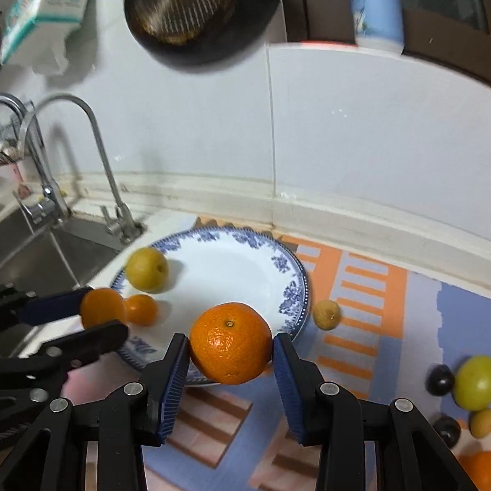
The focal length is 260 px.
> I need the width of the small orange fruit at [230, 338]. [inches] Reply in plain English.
Measured across, the small orange fruit at [230, 338] comes to 1.5 in.
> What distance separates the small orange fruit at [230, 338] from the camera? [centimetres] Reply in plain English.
The small orange fruit at [230, 338] sits 10.7 cm from the camera.
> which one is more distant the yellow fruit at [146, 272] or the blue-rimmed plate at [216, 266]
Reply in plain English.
Between the yellow fruit at [146, 272] and the blue-rimmed plate at [216, 266], the more distant from the lens is the blue-rimmed plate.
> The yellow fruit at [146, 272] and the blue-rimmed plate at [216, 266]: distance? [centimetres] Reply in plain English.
distance from the yellow fruit at [146, 272] to the blue-rimmed plate at [216, 266] is roughly 8.5 cm
